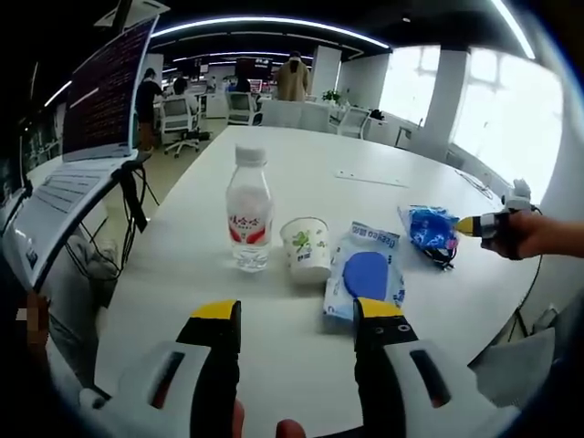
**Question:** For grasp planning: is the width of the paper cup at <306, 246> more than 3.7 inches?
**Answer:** no

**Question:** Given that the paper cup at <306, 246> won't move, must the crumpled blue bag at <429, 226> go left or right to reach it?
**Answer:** left

